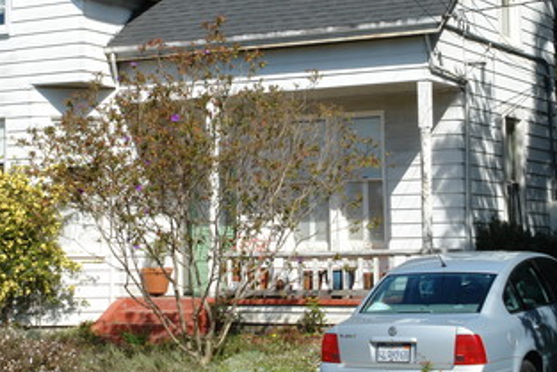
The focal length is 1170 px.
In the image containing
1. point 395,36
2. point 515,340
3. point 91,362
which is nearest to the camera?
point 515,340

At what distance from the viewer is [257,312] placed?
1686cm

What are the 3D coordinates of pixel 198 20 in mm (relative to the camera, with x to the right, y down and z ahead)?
(-1268, -2621, 18364)

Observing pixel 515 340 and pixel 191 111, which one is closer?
pixel 515 340

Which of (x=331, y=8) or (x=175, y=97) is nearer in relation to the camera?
(x=175, y=97)

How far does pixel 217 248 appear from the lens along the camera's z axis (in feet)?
47.2

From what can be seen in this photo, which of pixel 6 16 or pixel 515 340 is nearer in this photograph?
pixel 515 340

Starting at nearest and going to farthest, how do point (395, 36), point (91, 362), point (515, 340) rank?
point (515, 340) < point (91, 362) < point (395, 36)

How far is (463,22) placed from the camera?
17.7 metres

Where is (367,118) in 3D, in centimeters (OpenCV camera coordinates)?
(139, -106, 1838)

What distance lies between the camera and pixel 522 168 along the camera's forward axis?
66.3 ft

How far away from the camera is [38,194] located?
55.4 ft

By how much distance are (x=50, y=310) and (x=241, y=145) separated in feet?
20.1

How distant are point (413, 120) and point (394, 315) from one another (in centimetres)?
779

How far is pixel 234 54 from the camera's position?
14.3m

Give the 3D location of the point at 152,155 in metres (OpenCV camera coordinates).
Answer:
(-1.44, -0.34, 13.31)

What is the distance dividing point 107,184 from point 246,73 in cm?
449

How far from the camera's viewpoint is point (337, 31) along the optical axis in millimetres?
16539

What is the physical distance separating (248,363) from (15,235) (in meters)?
5.14

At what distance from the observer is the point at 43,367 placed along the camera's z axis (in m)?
10.6

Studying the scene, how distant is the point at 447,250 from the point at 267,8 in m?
4.58

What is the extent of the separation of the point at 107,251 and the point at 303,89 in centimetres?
433

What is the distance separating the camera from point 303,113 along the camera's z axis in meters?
14.6
